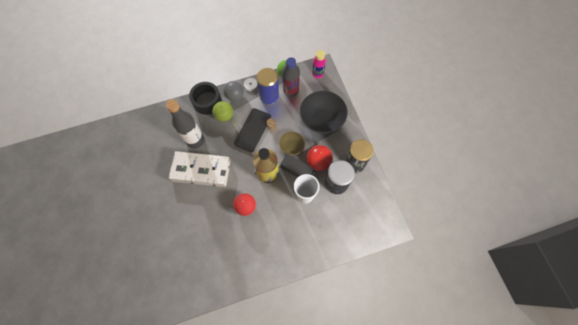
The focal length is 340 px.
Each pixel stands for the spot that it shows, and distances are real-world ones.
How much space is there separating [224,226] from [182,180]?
19.0cm

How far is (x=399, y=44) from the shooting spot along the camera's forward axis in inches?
90.70

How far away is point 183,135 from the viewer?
0.993 meters

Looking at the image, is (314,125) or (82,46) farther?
(82,46)

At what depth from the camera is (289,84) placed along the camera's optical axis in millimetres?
1079

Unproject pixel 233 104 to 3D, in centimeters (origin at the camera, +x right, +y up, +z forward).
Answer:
(-18.9, 19.7, 114.1)

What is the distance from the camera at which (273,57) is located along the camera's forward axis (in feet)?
7.459

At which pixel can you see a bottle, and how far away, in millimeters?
[291,77], 1044 millimeters

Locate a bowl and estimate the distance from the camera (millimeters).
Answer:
(323,111), 1123 millimeters

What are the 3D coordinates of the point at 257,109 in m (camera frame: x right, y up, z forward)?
(-0.104, 0.177, 1.124)

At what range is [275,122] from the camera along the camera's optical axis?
1.081 metres

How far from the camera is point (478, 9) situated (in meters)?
2.405

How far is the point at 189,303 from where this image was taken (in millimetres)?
929

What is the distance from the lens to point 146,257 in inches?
38.25

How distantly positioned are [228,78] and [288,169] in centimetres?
138.7

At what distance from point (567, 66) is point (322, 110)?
2.108 metres

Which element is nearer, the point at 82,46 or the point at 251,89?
the point at 251,89

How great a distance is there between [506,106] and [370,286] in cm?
142.7

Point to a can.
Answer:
(268, 86)

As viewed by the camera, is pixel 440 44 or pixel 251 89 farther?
pixel 440 44

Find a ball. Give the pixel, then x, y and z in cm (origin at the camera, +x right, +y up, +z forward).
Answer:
(233, 91), at (-17.8, 23.0, 108.8)
